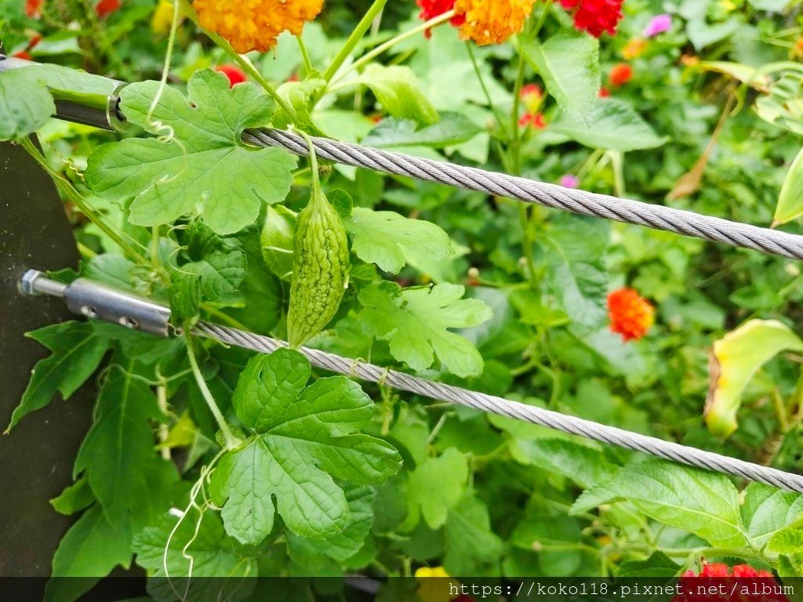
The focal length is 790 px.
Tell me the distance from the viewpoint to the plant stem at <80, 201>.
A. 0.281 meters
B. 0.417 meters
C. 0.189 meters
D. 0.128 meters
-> B.
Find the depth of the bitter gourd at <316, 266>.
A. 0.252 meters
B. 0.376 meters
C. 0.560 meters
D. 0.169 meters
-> B.
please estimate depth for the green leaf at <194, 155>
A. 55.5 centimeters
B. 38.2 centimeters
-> B.
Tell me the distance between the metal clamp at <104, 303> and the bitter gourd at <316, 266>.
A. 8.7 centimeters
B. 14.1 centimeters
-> B.
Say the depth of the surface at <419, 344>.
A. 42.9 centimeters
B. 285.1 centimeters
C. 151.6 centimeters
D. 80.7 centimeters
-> A.
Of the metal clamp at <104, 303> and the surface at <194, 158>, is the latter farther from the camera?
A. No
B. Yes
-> A.
